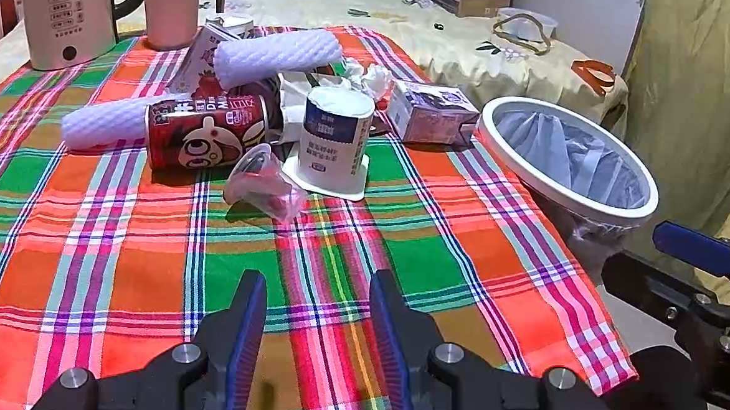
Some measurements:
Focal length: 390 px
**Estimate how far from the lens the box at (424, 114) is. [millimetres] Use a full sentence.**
Measured from the camera, the box at (424, 114) is 308 millimetres away.

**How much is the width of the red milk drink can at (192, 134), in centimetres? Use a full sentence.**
Edge to edge, the red milk drink can at (192, 134) spans 4.9 centimetres.

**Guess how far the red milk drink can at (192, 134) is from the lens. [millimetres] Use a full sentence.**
Measured from the camera, the red milk drink can at (192, 134) is 243 millimetres away.

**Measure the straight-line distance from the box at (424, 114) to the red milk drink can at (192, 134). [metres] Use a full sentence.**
The box at (424, 114) and the red milk drink can at (192, 134) sit about 0.184 metres from each other.

